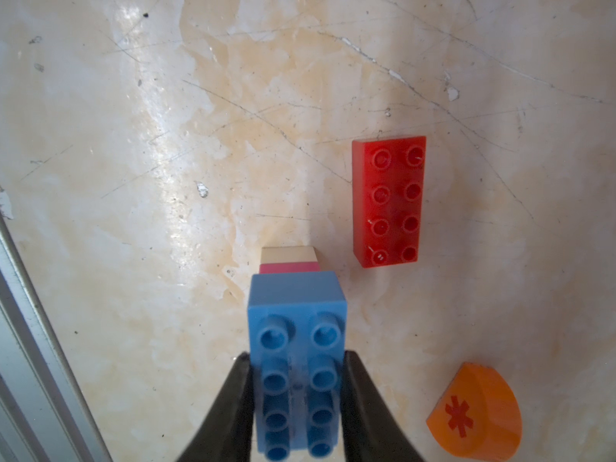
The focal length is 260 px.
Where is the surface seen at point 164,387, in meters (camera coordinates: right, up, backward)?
(-0.103, -0.105, -0.181)

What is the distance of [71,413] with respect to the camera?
0.177 m

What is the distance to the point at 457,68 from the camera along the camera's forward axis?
13.8 cm

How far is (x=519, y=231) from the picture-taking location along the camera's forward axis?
177 millimetres

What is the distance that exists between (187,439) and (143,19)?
259mm

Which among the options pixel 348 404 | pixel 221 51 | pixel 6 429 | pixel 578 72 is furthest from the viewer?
pixel 6 429

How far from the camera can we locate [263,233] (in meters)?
0.153

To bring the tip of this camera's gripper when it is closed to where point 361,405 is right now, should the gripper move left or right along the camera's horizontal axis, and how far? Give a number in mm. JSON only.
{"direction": "right", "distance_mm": 19}

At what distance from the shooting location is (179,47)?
0.384ft

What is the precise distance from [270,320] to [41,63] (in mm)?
151

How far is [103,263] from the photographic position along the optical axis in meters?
0.146

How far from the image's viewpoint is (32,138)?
120 mm

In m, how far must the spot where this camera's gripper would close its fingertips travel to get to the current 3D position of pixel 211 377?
0.120

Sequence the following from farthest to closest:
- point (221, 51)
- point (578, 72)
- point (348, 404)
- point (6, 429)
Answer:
point (6, 429)
point (578, 72)
point (221, 51)
point (348, 404)

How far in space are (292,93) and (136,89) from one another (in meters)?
0.076

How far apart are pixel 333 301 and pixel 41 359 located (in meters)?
0.208

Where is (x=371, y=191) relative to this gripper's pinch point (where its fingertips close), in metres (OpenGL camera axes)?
(0.036, 0.067, -0.034)

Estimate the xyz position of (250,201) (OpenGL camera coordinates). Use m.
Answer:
(-0.033, 0.016, -0.145)

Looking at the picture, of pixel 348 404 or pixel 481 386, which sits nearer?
pixel 348 404

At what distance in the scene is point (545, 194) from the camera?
170 mm

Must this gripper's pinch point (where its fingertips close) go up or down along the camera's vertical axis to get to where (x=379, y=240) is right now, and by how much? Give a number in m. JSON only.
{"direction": "up", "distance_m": 0.045}

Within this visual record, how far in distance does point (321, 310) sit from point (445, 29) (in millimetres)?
141

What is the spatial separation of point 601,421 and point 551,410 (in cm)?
6.1

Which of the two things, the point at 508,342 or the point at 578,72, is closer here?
the point at 578,72

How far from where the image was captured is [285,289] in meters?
0.088

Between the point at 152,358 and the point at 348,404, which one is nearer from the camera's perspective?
the point at 348,404

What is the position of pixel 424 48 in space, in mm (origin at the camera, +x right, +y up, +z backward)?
(58, 86, -132)
